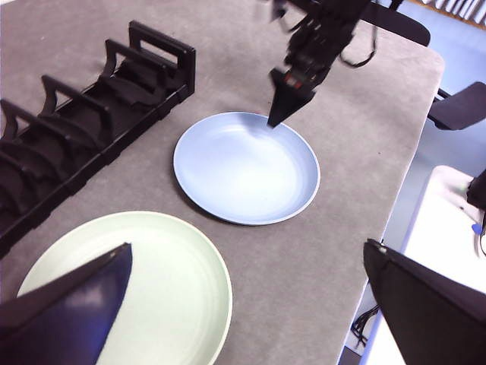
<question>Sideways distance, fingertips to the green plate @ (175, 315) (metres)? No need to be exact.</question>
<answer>left by 0.07</answer>
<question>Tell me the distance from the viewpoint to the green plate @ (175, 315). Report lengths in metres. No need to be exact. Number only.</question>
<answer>0.35</answer>
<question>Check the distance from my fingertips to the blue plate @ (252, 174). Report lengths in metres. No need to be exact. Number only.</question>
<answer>0.35</answer>
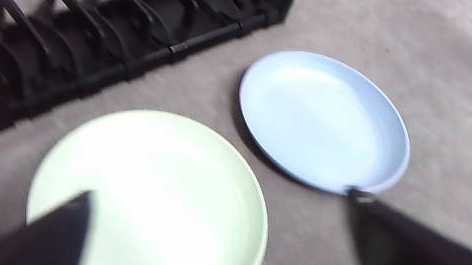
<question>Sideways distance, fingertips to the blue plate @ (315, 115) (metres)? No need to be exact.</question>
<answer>right by 0.11</answer>
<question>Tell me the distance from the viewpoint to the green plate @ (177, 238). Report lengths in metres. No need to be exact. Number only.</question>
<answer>0.39</answer>
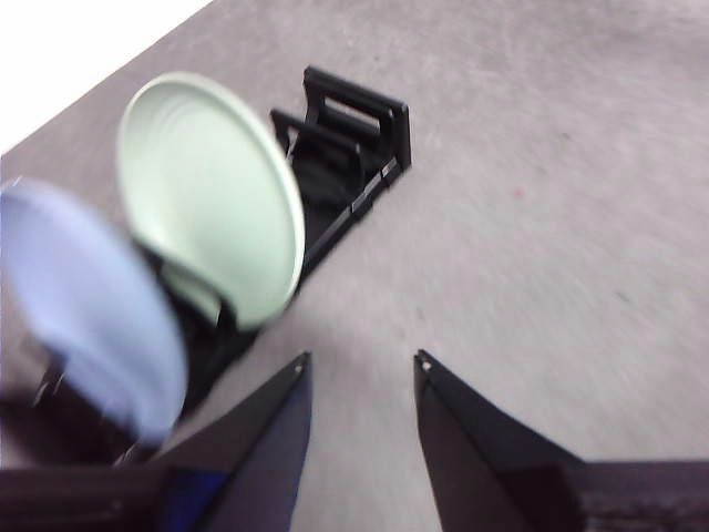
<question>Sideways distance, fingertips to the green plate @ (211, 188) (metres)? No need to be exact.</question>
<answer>left by 0.12</answer>
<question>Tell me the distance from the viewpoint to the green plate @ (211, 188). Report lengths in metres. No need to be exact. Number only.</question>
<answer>0.40</answer>
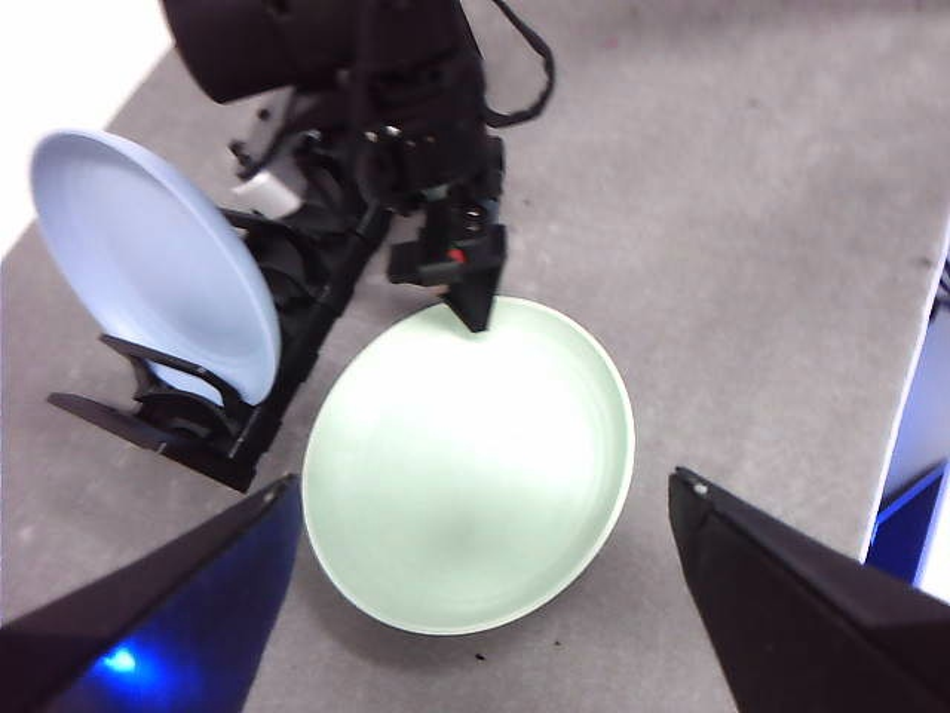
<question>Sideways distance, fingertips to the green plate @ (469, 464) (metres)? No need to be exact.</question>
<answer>left by 0.01</answer>
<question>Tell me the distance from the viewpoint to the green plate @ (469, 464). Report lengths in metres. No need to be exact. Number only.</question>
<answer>0.40</answer>
